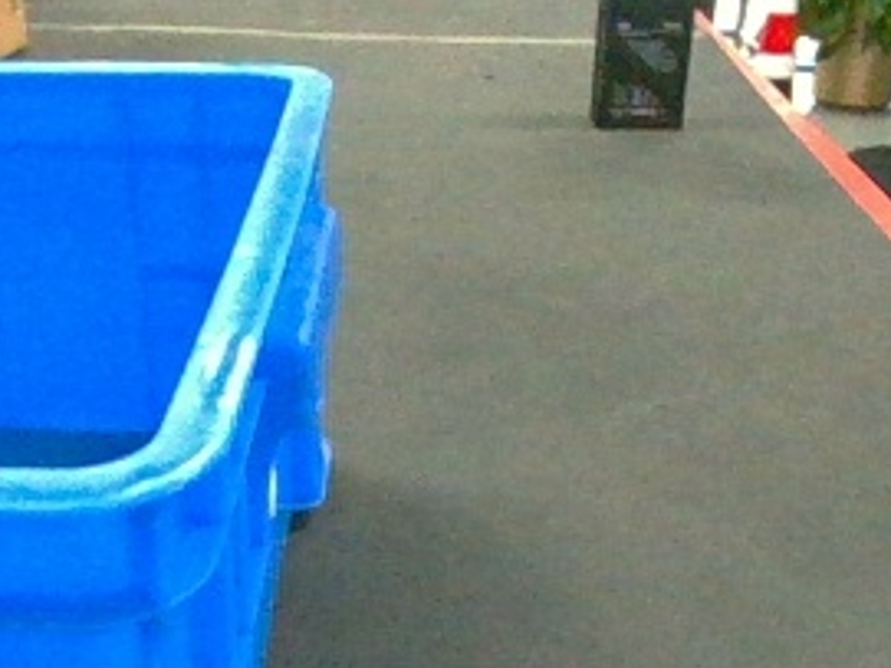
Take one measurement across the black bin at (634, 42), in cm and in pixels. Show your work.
Actual size ≈ 7.9 cm
Edges: (596, 42), (692, 42)
Size in pixels = 692 − 596 = 96 px
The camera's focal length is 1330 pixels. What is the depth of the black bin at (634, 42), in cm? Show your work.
Distance = focal length × actual size ÷ size in pixels = 1330 × 7.9 ÷ 96 = 109.4 cm
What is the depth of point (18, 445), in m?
0.575
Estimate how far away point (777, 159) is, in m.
1.052
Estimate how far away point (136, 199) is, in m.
0.530
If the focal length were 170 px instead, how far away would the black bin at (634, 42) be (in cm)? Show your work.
Distance = focal length × actual size ÷ size in pixels = 170 × 7.9 ÷ 96 = 14.0 cm
